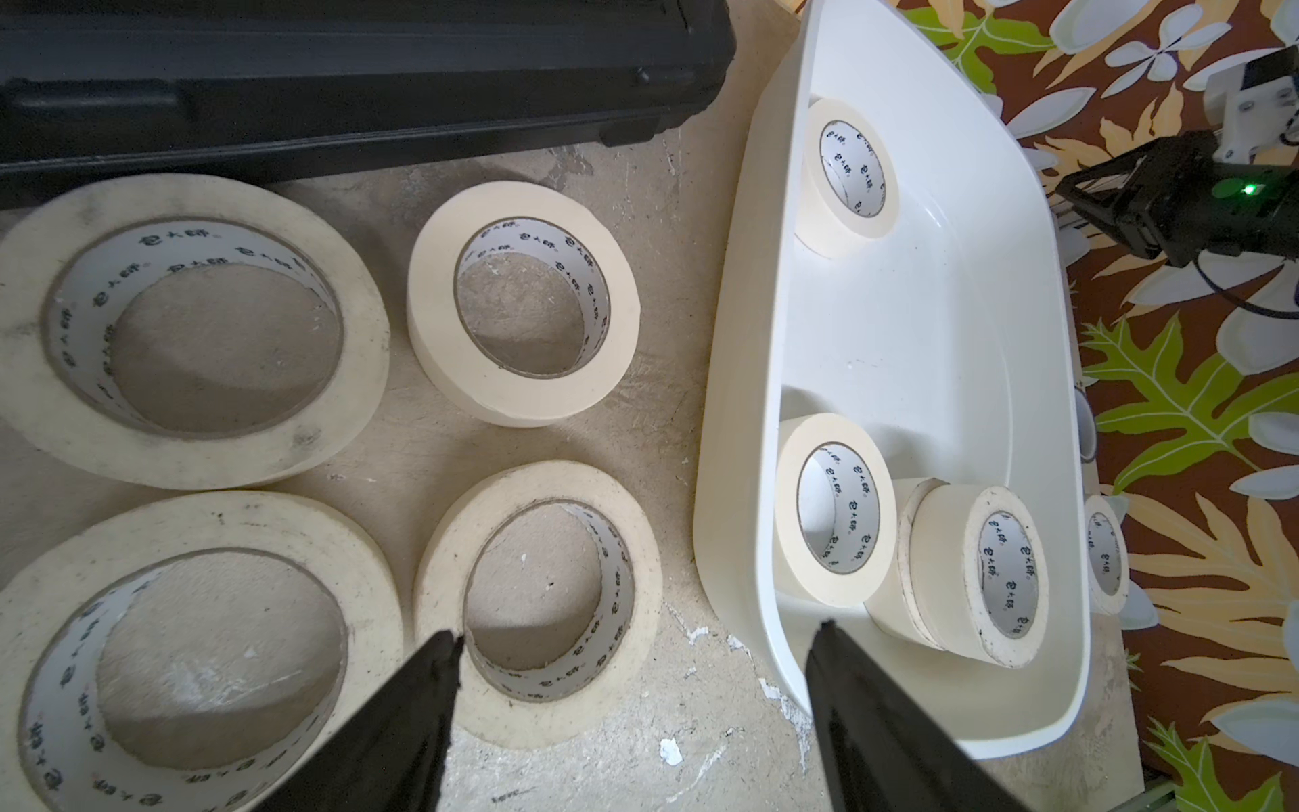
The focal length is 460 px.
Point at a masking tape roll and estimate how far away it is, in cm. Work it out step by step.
Location: (521, 708)
Edges: (485, 480), (599, 721)
Span in pixels = √((599 - 485)² + (721 - 480)²) = 267 px
Actual span ≈ 11.6 cm
Distance from the camera = focal length · actual span / span in pixels = 460 · 11.6 / 267 = 20.0 cm
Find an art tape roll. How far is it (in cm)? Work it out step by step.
Location: (507, 215)
Edges: (523, 183), (523, 426)
Span in pixels = 426 - 183 = 243 px
Actual span ≈ 11.8 cm
Distance from the camera = focal length · actual span / span in pixels = 460 · 11.8 / 243 = 22.3 cm
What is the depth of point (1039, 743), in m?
0.277
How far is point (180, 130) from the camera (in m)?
0.157
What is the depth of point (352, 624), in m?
0.171
